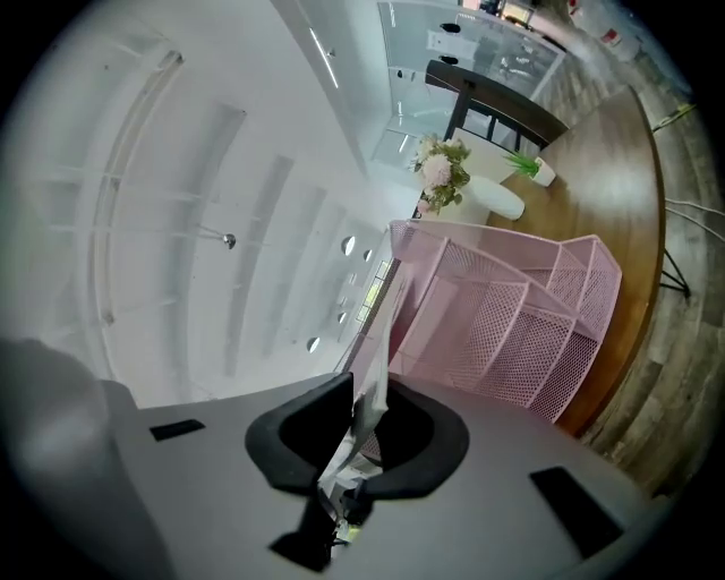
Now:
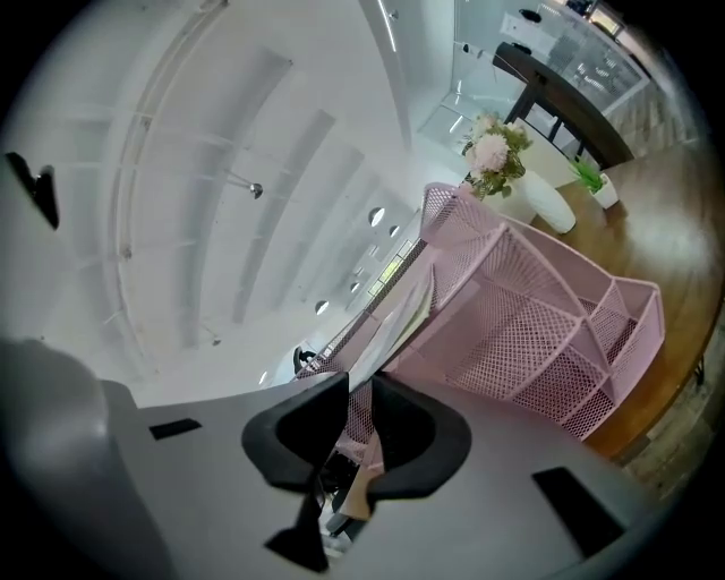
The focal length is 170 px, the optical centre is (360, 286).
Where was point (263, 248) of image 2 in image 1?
[244, 296]
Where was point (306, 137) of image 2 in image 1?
[269, 182]
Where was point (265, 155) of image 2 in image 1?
[233, 205]
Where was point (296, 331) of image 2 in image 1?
[292, 373]
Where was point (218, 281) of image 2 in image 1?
[204, 337]
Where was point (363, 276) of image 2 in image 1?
[347, 305]
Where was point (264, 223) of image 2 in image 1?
[241, 271]
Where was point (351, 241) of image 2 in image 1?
[329, 274]
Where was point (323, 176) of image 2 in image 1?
[291, 216]
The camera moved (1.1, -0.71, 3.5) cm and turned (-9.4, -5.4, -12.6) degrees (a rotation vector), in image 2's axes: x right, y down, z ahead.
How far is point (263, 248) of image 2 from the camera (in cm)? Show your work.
Match in image 1: (244, 296)
Lens distortion: too large to triangulate
Depth ~ 342.4 cm
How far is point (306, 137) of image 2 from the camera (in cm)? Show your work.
Match in image 1: (269, 182)
Lens distortion: too large to triangulate
Depth ~ 235.2 cm
